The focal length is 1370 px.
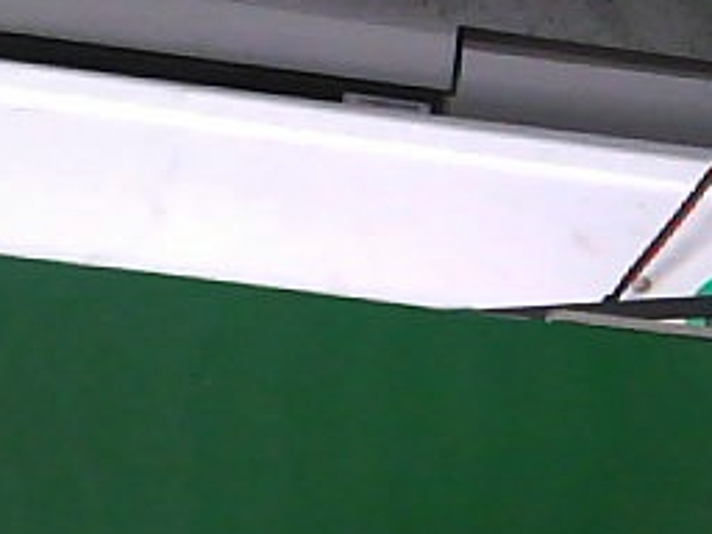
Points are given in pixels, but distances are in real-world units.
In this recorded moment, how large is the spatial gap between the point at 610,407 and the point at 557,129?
22.7cm

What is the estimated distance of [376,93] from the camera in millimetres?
609

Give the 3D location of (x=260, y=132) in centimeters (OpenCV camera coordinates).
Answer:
(-4.0, -5.6, 58.5)

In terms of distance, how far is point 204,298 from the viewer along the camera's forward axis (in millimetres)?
421

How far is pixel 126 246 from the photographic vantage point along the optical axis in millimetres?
532

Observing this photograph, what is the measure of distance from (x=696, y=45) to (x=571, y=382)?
200 mm

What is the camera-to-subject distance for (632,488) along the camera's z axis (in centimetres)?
37.8

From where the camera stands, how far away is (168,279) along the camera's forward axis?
425mm

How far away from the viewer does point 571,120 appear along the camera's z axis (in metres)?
0.60

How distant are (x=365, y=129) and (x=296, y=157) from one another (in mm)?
36

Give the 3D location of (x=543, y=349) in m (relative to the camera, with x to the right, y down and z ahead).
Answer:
(0.057, 0.025, 0.413)

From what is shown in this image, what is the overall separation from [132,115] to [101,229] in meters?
0.07

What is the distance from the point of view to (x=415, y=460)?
38.2 cm

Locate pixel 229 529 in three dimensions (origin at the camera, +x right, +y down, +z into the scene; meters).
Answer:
(-0.034, 0.070, 0.362)

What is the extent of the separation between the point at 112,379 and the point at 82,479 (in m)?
0.04

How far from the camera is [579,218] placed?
21.94 inches

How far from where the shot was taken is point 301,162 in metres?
0.57
